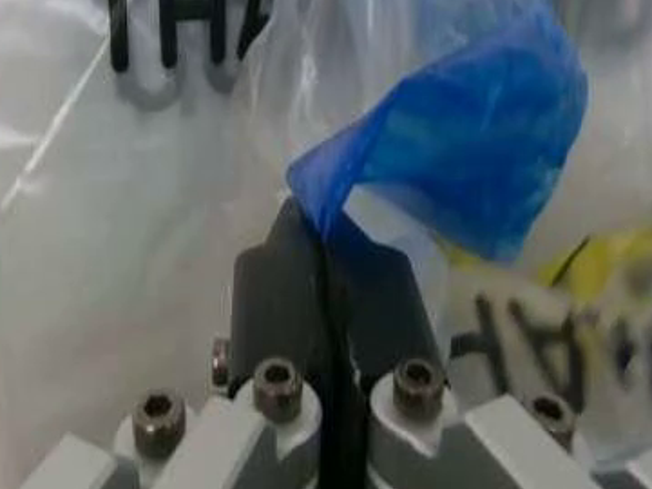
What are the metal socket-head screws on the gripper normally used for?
Fastening parts together
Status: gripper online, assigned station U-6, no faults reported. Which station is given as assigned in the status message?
U-6
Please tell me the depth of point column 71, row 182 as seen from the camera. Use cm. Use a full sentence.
From where the picture was taken, point column 71, row 182 is about 19.9 centimetres away.
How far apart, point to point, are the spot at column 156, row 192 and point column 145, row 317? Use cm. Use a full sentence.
The actual distance between the spot at column 156, row 192 and point column 145, row 317 is close to 4.0 centimetres.
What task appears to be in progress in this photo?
Picking up plastic material
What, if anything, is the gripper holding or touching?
The gripper is pinching a piece of translucent blue plastic film between its dark fingertips.
